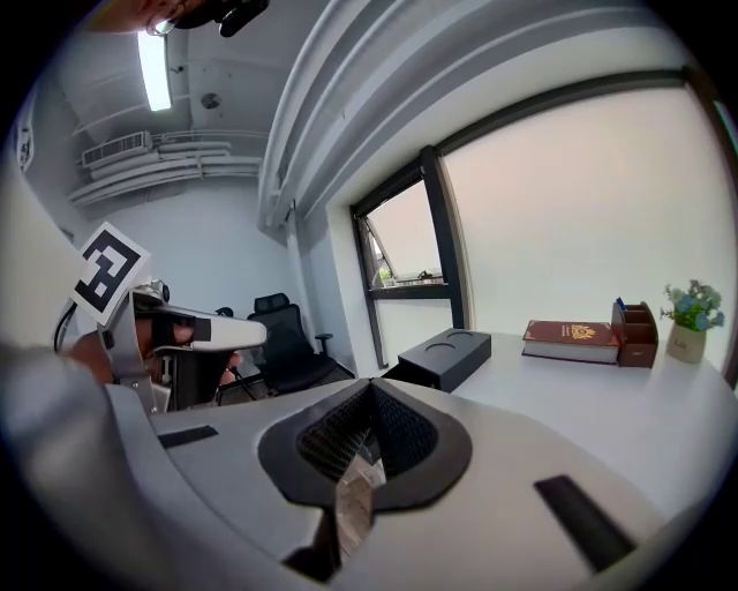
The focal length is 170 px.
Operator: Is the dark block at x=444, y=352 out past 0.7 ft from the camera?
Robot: Yep.
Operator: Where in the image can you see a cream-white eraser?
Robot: I can't tell, because I don't see any cream-white eraser.
